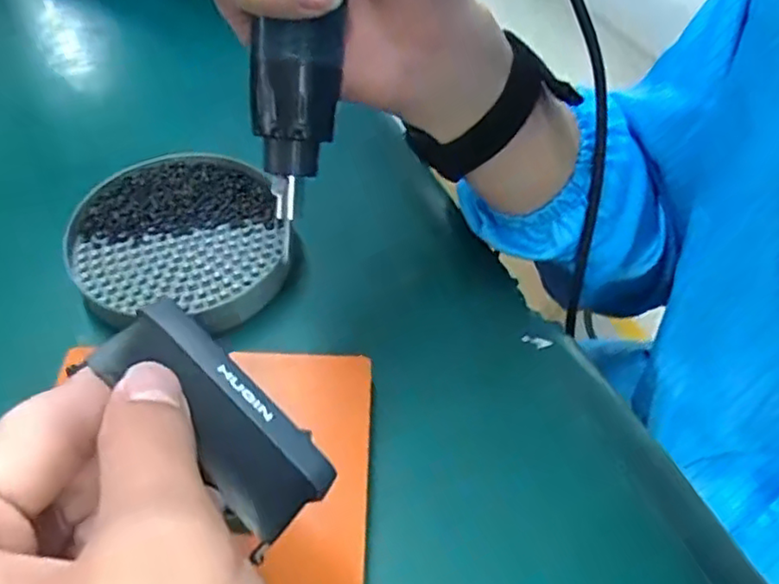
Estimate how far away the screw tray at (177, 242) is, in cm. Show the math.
Edges: (63, 247), (292, 245)
Real span ≈ 12.4 cm
Span in pixels = √((292 − 63)² + (247 − 245)²) = 229 px
Focal length ≈ 650 px
Distance = focal length × real span ÷ span in pixels = 650 × 12.4 ÷ 229 = 35.2 cm
